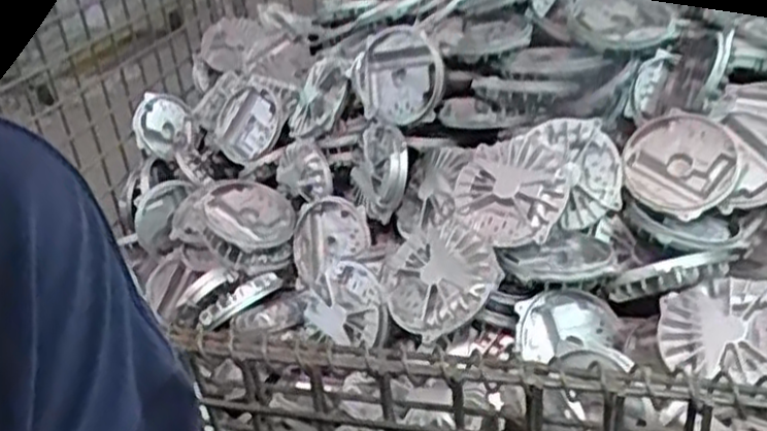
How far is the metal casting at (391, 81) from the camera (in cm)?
96.7
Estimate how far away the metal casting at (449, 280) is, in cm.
75.9
